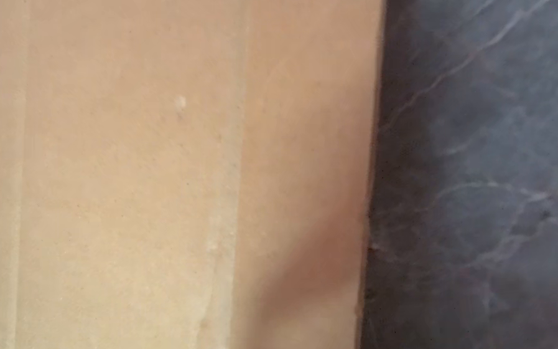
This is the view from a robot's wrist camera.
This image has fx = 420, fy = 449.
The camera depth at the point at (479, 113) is 10 centimeters.
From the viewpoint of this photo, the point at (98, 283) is 16 centimeters away.
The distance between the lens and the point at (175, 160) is 14 centimeters.
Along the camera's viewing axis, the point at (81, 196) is 17 centimeters out.
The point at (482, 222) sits 10 centimeters from the camera.
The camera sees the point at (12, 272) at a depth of 21 centimeters.
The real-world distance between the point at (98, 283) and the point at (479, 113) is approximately 14 centimeters.
